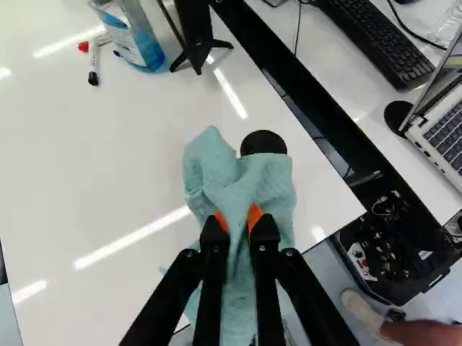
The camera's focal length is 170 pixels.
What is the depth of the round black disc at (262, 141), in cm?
32.8
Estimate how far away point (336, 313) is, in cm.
8.6
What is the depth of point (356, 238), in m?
0.893
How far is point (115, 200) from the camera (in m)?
0.307
